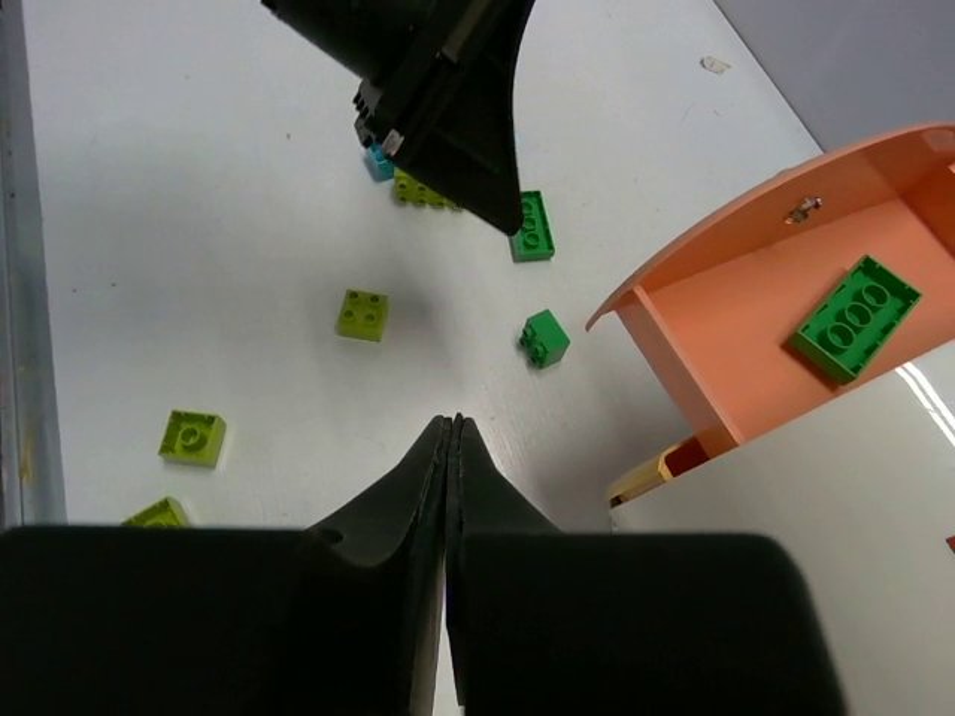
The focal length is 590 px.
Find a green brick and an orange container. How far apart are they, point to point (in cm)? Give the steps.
Green brick: at (851, 327), depth ≈ 26.5 cm
Orange container: at (711, 309), depth ≈ 27.3 cm
Offset in the image plane ≈ 6.2 cm
Depth offset = 27.3 - 26.5 = 0.8 cm
Total distance = sqrt(offset in the image plane^2 + depth offset^2) = sqrt(6.2^2 + 0.8^2) = 6.3 cm
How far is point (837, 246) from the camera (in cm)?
29.3
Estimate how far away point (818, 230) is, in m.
0.296
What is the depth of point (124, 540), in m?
0.034
